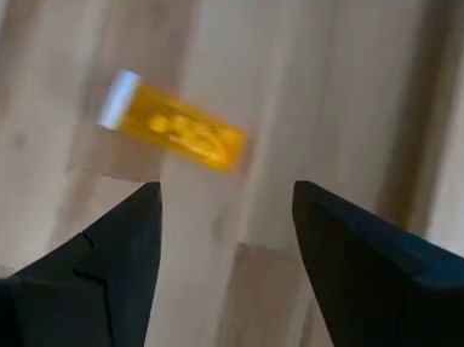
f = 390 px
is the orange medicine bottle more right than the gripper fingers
No.
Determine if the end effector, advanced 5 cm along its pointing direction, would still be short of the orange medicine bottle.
Yes.
